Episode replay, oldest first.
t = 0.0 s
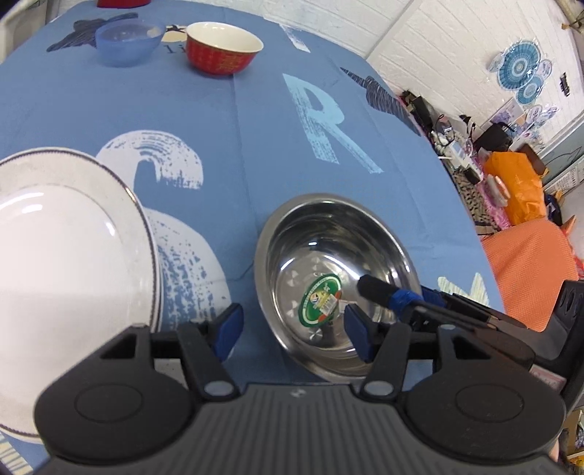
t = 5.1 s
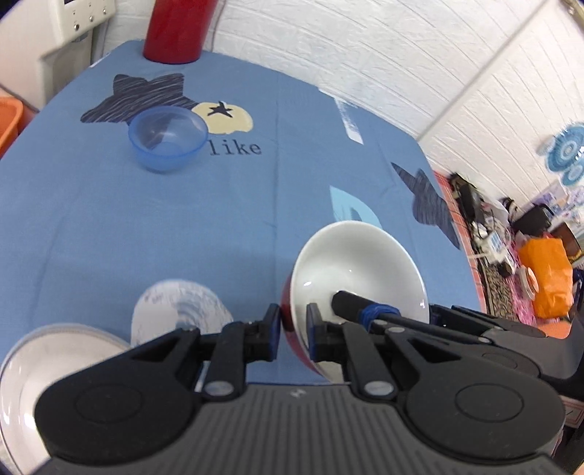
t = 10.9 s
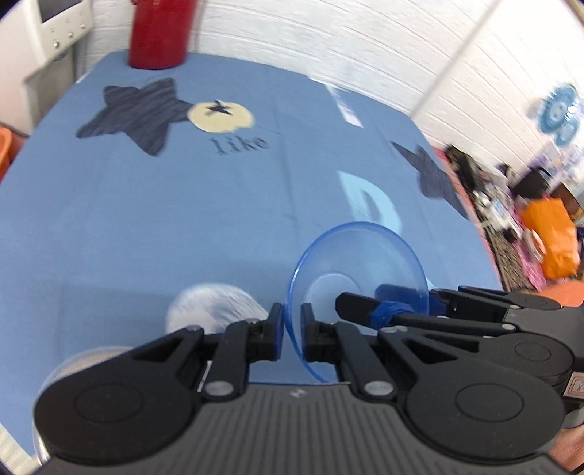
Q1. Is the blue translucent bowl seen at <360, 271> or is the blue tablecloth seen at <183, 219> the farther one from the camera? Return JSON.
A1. {"answer": "blue tablecloth"}

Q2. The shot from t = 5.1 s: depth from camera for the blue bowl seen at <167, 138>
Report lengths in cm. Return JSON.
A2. {"answer_cm": 32.5}

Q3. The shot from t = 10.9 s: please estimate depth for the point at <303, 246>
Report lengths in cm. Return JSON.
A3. {"answer_cm": 31.6}

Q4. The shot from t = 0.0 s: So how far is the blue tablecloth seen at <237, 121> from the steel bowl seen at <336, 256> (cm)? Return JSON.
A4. {"answer_cm": 18.7}

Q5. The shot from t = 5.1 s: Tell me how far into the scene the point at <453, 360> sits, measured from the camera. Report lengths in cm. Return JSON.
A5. {"answer_cm": 7.2}

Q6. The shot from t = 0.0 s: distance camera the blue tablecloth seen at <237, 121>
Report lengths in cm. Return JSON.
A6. {"answer_cm": 28.0}

